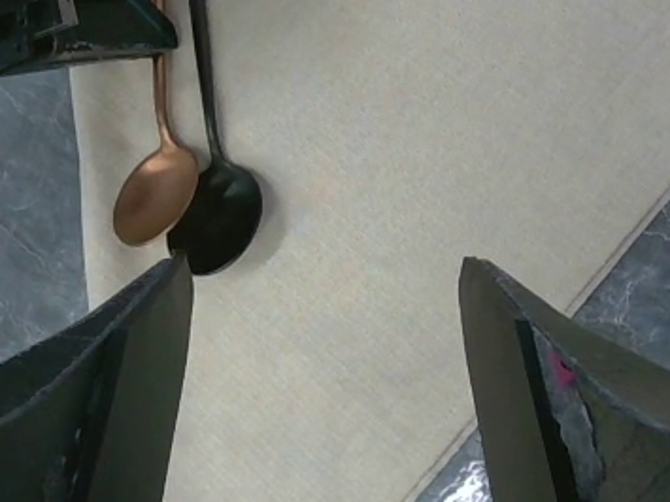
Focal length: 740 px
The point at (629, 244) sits 12 in from the camera.
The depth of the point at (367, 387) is 13 in.
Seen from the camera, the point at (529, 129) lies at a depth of 12 in.
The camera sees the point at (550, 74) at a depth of 12 in.
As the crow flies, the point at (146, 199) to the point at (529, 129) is 7 in.
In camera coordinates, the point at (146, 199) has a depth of 13 in.
